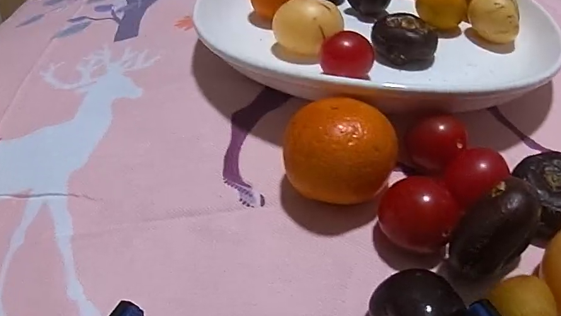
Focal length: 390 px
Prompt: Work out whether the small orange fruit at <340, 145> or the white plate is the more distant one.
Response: Looking at the small orange fruit at <340, 145> and the white plate, the one further back is the white plate.

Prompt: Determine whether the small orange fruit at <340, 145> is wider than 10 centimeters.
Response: no

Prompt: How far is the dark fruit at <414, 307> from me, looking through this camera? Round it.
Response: From the lens, the dark fruit at <414, 307> is about 11 centimeters away.

